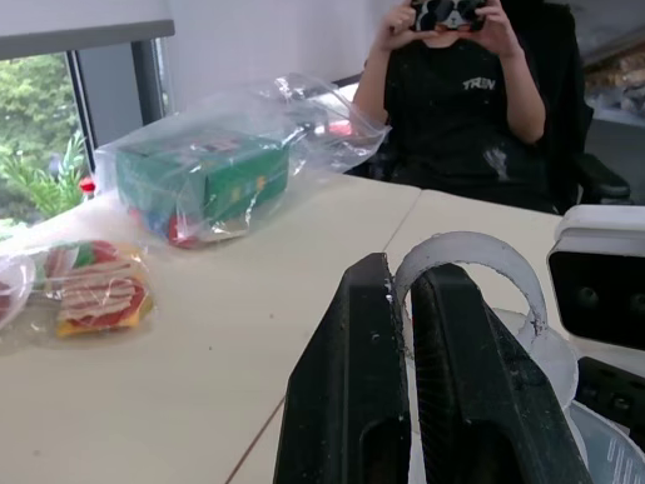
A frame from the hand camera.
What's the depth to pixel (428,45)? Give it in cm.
Pixel (428,45) sits about 105.3 centimetres away.
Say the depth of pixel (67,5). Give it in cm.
76.0 centimetres or so.
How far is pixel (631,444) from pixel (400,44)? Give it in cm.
Looks like 93.2 centimetres.
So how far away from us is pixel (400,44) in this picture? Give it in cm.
It's about 94.8 centimetres away.
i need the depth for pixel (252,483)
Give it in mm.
Around 312 millimetres.
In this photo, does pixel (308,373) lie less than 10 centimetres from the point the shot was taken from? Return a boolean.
true
